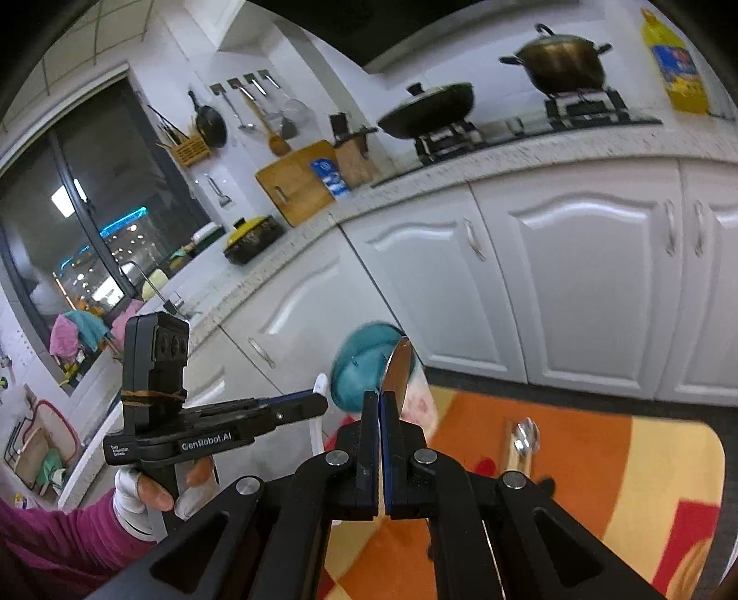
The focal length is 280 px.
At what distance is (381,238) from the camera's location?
2.543ft

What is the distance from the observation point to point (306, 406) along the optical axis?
0.199 meters

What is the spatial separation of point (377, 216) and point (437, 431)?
0.564 m

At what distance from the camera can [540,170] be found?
0.383 metres

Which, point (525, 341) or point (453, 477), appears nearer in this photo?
point (453, 477)

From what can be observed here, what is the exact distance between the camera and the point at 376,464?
0.077 m

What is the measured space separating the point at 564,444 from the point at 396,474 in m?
0.293

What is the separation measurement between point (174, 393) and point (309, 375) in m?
0.634

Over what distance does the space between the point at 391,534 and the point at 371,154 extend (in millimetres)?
1242

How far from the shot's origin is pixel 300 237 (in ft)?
2.402

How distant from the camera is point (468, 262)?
2.138ft

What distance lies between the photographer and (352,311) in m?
0.901

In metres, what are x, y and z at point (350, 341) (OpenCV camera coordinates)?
(-0.028, 0.019, 0.392)

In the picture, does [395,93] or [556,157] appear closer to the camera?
[556,157]

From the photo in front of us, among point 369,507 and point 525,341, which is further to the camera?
point 525,341

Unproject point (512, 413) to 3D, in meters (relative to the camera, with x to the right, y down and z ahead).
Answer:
(0.182, 0.110, 0.324)

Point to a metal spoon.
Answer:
(397, 369)

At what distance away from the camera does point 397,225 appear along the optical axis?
27.63 inches
